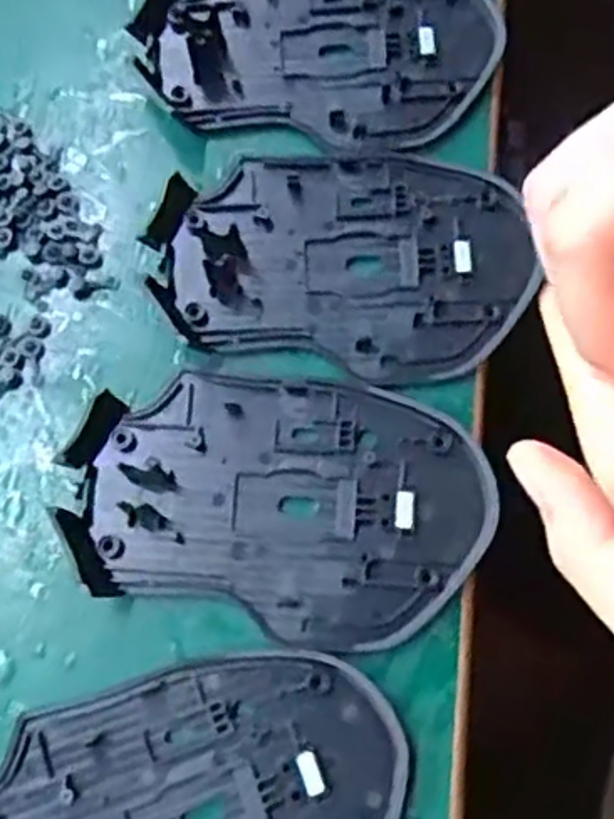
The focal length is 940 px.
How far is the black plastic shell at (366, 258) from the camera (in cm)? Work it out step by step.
Opposite edges: (147, 284), (539, 284)
Physical size ≈ 11.9 cm
Size in the image = 539 - 147 = 392 px
Depth = focal length · physical size / size in the image = 940 · 11.9 / 392 = 28.5 cm
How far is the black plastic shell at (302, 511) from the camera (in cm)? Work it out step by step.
Opposite edges: (64, 449), (480, 556)
Physical size ≈ 11.9 cm
Size in the image = √((480 - 64)² + (556 - 449)²) = 430 px
Depth = focal length · physical size / size in the image = 940 · 11.9 / 430 = 26.0 cm
